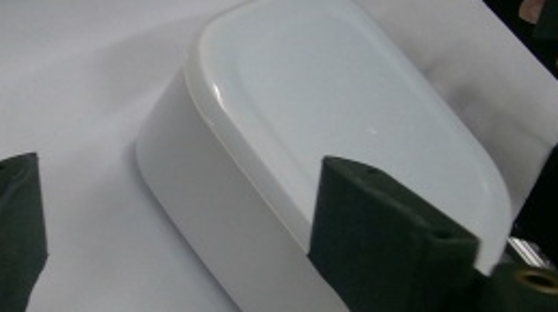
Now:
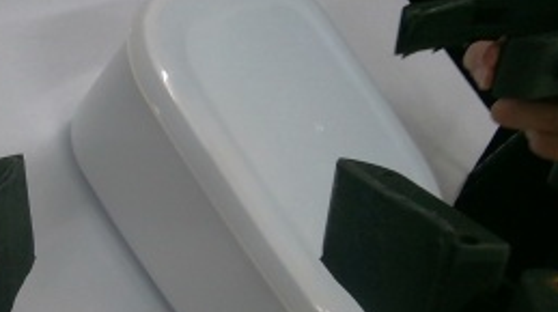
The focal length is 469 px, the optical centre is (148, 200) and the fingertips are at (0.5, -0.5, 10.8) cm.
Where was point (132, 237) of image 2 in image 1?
[196, 244]
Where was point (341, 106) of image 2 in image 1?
[394, 108]
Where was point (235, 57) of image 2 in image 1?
[284, 68]
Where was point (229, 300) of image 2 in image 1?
[293, 298]
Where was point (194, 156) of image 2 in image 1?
[250, 164]
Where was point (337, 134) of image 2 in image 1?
[390, 136]
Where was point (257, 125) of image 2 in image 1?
[308, 133]
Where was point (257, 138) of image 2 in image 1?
[309, 145]
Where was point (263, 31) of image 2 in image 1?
[312, 42]
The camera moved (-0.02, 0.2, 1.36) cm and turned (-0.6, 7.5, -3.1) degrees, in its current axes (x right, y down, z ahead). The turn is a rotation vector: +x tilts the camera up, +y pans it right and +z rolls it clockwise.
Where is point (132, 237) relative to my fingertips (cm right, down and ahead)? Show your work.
Match in image 1: (196, 244)
Lens distortion: small
With the camera's turn undone = (196, 244) rotated by (0.6, -7.5, 3.1) degrees = (132, 240)
Parallax in y = 240 - 237 = 3 px, too small to triangulate
Depth by eye ≈ 17.0 cm
Right of the camera = (x - centre x) × depth / focal length = (132 - 148) × 17.0 / 469 = -0.6 cm
Down from the camera = (y - centre y) × depth / focal length = (237 - 200) × 17.0 / 469 = 1.3 cm
Offset = (right, down, depth) - fingertips = (-0.6, 1.3, 17.0) - (0.5, -0.5, 10.8) = (-1.1, 1.8, 6.2) cm
Would closing now pinch that exact spot? no
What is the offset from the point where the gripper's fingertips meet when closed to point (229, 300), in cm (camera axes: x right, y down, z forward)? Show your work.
Match in image 1: (293, 298)
Lens distortion: small
With the camera's turn undone = (293, 298) rotated by (0.6, -7.5, 3.1) degrees = (223, 296)
Parallax in x = 223 - 229 = -6 px, too small to triangulate
Depth by eye ≈ 15.1 cm
Right of the camera = (x - centre x) × depth / focal length = (229 - 148) × 15.1 / 469 = 2.6 cm
Down from the camera = (y - centre y) × depth / focal length = (300 - 200) × 15.1 / 469 = 3.2 cm
Offset = (right, down, depth) - fingertips = (2.6, 3.2, 15.1) - (0.5, -0.5, 10.8) = (2.1, 3.7, 4.3) cm
Would closing now pinch that exact spot? no
